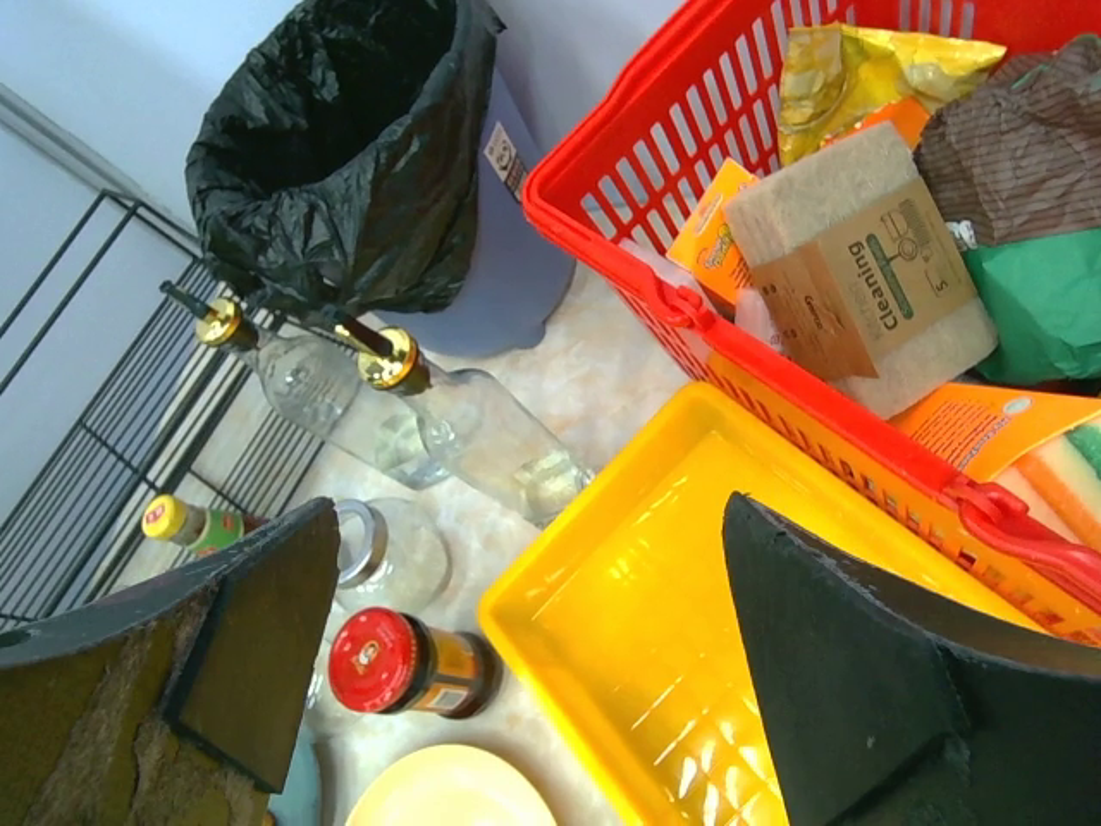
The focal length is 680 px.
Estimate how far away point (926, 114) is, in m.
0.476
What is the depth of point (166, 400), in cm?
68.2
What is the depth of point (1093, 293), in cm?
32.9
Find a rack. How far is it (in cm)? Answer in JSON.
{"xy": [131, 405], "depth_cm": 68.5}
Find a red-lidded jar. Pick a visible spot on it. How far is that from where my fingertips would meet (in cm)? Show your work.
Where the fingertips would meet: pixel (533, 510), depth ≈ 14.9 cm
Red-lidded jar: pixel (391, 663), depth ≈ 42.8 cm
Forward = object depth - fingertip depth = 42.8 - 14.9 = 27.9 cm
Right of the fingertips ≈ -9.8 cm
Down from the fingertips ≈ 13.6 cm
Distance = √(forward² + right² + down²) = √(27.9² + (-9.8)² + 13.6²) = 32.5 cm
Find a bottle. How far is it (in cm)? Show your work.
Pixel: (312, 386)
Edges: (284, 415), (325, 341)
Size in pixels = √((325 - 284)² + (415 - 341)²) = 85 px
Actual size ≈ 6.3 cm
Depth = focal length · actual size / size in pixels = 680 · 6.3 / 85 = 50.4 cm
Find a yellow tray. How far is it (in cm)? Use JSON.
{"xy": [613, 620], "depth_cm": 51.7}
